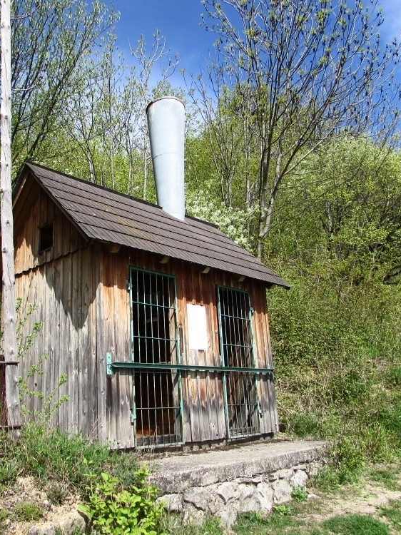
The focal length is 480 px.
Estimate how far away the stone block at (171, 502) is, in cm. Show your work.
Opposite edges: (158, 500), (182, 500)
Real size ≈ 27.6 cm
Apparent size = 182 - 158 = 24 px
Depth = focal length * real size / apparent size = 480 * 27.6 / 24 = 552.0 cm
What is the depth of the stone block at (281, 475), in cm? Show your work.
Opposite edges: (271, 474), (293, 473)
Real size ≈ 32.3 cm
Apparent size = sqrt((293 - 271)^2 + (474 - 473)^2) = 22 px
Depth = focal length * real size / apparent size = 480 * 32.3 / 22 = 704.7 cm
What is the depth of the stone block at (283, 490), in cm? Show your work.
Opposite edges: (281, 479), (281, 503)
Real size ≈ 34.5 cm
Apparent size = 503 - 479 = 24 px
Depth = focal length * real size / apparent size = 480 * 34.5 / 24 = 690.0 cm
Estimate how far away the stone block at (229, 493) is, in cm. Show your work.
Opposite edges: (216, 493), (238, 493)
Real size ≈ 27.5 cm
Apparent size = 238 - 216 = 22 px
Depth = focal length * real size / apparent size = 480 * 27.5 / 22 = 600.0 cm
